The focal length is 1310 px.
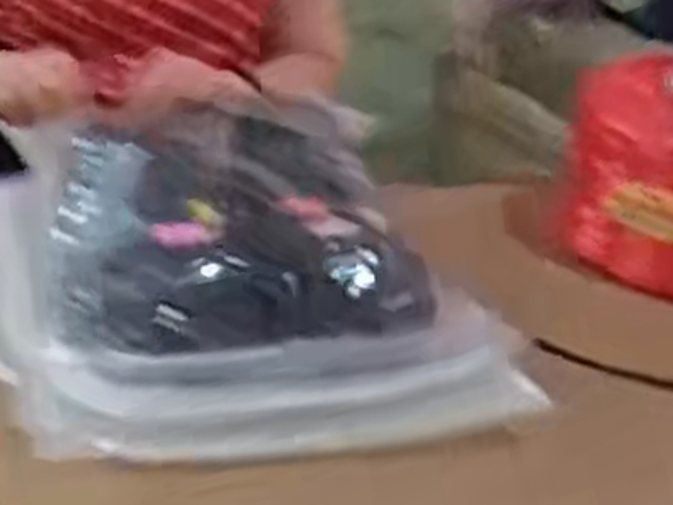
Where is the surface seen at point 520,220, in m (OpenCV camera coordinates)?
(0.151, -0.027, 1.093)

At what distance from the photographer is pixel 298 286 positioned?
82.8 cm

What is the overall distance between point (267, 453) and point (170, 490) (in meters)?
0.06

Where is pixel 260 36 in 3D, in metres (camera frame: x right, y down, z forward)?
(-0.068, -0.194, 1.180)

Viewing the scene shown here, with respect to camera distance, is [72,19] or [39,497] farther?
[72,19]

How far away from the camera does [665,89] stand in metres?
1.09

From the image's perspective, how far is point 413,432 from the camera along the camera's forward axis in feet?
2.65

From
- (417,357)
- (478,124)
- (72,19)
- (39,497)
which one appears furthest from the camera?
(478,124)

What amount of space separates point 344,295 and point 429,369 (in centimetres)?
7.1

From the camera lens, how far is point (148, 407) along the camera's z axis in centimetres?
75.0

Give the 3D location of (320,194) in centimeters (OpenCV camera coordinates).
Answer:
(-1.1, -3.8, 87.2)

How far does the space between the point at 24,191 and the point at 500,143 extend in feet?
2.01

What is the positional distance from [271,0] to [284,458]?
0.52m

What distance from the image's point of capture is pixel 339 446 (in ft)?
2.62

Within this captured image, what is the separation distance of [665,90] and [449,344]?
15.30 inches

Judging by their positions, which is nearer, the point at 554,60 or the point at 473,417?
the point at 473,417

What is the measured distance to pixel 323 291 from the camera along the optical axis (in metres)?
0.83

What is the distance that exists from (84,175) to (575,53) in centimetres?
72.0

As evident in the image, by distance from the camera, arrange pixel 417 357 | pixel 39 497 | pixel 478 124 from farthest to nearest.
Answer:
1. pixel 478 124
2. pixel 417 357
3. pixel 39 497

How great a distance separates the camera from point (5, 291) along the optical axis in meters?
0.86

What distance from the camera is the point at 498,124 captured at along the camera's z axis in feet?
4.56

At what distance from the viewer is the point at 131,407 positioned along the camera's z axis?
74.6 centimetres

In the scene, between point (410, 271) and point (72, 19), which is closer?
point (410, 271)
